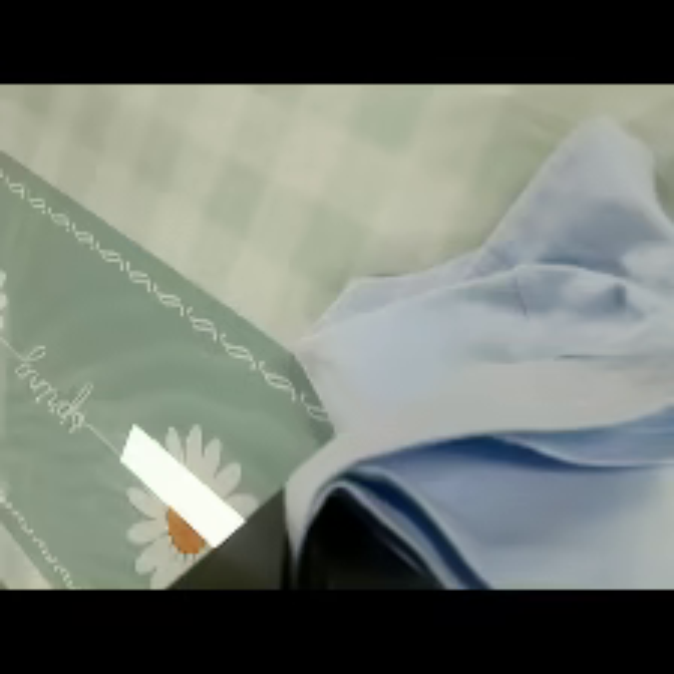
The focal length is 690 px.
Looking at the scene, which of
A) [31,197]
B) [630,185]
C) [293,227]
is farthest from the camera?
[31,197]

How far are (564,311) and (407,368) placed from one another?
0.079m

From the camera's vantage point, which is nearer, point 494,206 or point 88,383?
point 494,206

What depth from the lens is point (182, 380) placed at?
0.456 m

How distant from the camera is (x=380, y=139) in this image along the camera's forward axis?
0.366m

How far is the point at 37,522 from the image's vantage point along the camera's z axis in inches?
21.58

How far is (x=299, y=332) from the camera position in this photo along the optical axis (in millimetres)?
400

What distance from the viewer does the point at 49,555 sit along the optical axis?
538 mm

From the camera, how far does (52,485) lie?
0.538 meters

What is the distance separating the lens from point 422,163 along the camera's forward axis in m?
0.351

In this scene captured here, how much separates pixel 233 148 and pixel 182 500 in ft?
0.751

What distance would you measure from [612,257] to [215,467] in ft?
0.846

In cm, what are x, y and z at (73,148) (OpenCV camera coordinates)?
(-17.2, -17.7, 54.1)

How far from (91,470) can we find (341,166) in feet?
0.939

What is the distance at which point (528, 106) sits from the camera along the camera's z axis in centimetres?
31.9

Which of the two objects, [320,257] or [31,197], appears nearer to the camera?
[320,257]

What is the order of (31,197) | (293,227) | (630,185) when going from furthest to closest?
1. (31,197)
2. (293,227)
3. (630,185)

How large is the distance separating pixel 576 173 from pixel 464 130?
0.061m

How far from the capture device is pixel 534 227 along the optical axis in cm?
31.7

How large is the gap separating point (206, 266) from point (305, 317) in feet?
0.296

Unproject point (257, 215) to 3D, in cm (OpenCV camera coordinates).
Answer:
(-2.2, -9.7, 42.1)

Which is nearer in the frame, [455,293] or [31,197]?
[455,293]

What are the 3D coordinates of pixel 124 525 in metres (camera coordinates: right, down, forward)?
(-0.118, 0.106, 0.487)
